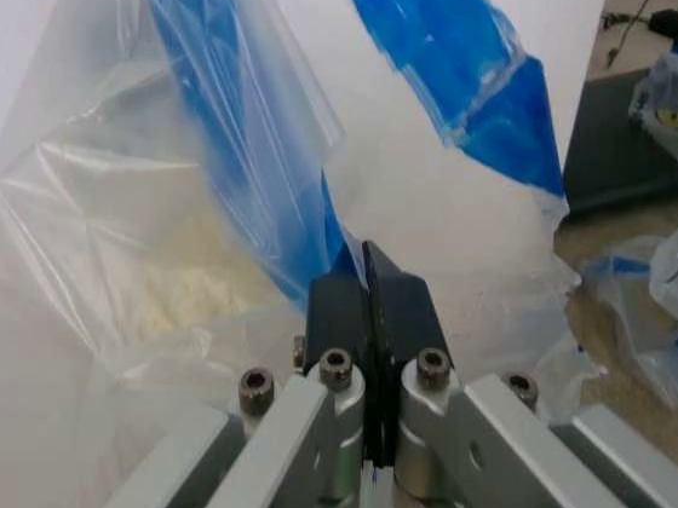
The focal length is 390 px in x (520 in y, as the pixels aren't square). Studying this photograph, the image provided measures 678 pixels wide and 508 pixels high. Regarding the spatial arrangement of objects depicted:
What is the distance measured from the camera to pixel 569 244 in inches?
35.76

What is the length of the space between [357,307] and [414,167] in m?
0.330

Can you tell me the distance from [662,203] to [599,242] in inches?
7.90

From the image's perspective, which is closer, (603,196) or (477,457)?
(477,457)

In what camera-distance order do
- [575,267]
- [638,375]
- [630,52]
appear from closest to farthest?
1. [638,375]
2. [575,267]
3. [630,52]

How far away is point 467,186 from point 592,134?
0.799 m

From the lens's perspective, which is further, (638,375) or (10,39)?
(638,375)

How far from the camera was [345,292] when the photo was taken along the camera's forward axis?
11.7 cm

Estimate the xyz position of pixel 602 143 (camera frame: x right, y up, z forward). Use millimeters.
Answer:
(680, 214, 1044)

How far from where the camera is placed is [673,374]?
654 millimetres

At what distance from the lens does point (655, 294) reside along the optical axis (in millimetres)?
695

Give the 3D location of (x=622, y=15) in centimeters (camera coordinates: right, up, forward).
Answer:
(118.0, 74.6, 169.2)

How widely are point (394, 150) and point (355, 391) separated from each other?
0.329 meters

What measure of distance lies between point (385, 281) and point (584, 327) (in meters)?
0.821

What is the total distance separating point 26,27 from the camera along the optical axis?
0.679 feet

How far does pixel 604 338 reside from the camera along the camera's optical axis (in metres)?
0.766

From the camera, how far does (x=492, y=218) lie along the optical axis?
1.771 feet

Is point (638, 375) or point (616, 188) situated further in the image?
point (616, 188)

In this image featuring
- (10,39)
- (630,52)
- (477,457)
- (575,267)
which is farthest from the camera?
(630,52)

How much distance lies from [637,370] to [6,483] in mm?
874

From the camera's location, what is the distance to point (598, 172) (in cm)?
98.5

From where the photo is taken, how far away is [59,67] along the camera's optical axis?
221mm

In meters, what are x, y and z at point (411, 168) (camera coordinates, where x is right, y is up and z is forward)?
(0.075, 0.067, 0.420)
